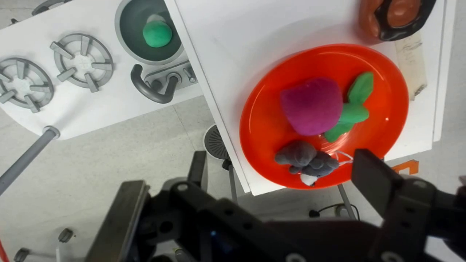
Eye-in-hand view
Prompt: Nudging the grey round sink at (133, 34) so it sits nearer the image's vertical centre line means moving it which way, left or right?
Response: right

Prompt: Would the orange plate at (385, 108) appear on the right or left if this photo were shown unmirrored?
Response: right

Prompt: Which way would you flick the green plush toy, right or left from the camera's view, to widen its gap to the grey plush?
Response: left

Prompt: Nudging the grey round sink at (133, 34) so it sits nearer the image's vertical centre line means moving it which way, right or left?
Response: right

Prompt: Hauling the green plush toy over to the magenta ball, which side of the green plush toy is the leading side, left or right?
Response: right

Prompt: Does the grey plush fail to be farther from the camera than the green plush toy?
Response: yes

